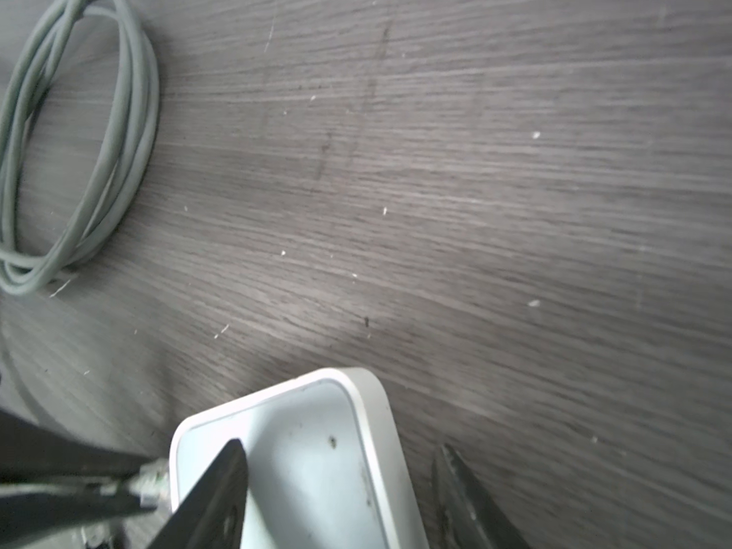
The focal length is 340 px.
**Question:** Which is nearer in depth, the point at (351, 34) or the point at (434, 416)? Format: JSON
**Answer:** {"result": "point at (434, 416)"}

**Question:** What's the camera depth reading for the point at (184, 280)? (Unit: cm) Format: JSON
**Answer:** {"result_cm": 15.4}

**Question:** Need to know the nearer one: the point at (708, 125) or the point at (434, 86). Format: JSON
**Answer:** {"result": "point at (708, 125)"}

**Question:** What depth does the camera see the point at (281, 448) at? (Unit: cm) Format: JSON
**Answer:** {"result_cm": 9.4}

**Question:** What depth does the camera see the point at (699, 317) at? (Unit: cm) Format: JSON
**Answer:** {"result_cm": 8.3}

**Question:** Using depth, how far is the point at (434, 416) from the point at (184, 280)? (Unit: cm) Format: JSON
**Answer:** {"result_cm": 12.2}

